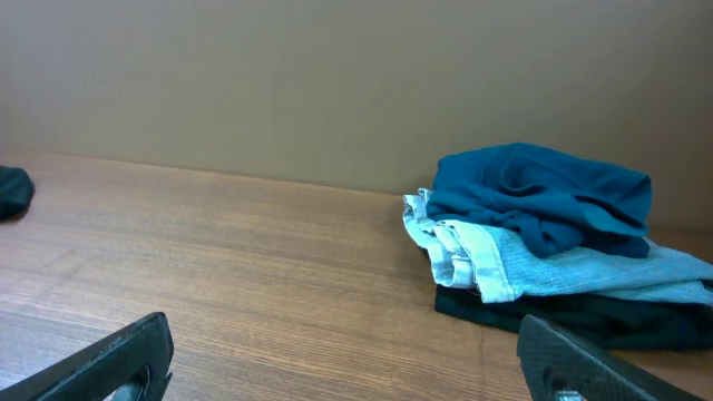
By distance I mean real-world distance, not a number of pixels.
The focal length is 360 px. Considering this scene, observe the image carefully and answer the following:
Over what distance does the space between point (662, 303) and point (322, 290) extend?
33.1cm

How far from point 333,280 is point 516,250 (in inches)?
7.83

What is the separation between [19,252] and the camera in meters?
0.426

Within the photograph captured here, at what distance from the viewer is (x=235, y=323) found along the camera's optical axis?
1.129 ft

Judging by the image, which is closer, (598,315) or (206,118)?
(598,315)

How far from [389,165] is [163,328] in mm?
540

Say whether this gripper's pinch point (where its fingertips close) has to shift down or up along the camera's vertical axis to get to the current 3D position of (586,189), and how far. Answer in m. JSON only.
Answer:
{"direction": "up", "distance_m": 0.047}

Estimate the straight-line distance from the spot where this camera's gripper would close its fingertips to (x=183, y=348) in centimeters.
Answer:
28.3

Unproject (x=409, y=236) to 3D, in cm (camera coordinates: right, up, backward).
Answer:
(7.9, -5.2, -50.6)

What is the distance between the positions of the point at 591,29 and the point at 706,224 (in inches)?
14.50

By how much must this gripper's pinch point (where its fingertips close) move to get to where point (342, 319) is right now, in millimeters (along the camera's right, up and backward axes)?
(-10, -84, -263)

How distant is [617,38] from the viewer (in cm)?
46.8

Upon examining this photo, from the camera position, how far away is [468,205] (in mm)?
411

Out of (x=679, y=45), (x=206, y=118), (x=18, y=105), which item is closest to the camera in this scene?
(x=679, y=45)

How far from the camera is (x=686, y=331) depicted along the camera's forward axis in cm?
32.1

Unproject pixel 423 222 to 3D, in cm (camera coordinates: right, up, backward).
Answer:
(8.8, -2.8, -45.1)

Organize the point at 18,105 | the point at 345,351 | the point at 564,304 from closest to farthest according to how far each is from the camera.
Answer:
the point at 345,351
the point at 564,304
the point at 18,105

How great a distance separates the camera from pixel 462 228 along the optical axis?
1.266ft

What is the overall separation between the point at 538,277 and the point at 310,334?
229 millimetres

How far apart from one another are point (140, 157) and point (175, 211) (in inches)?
9.51

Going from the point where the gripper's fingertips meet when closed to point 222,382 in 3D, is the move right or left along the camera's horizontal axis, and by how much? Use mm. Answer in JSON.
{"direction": "left", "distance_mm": 104}

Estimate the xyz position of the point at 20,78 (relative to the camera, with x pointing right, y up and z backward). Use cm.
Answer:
(-61.6, 22.4, -66.4)

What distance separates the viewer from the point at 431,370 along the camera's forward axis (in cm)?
30.9

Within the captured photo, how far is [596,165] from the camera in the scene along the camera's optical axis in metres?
0.452

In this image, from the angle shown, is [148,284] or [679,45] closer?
[148,284]

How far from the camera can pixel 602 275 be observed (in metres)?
0.350

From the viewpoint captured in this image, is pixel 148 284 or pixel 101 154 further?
pixel 101 154
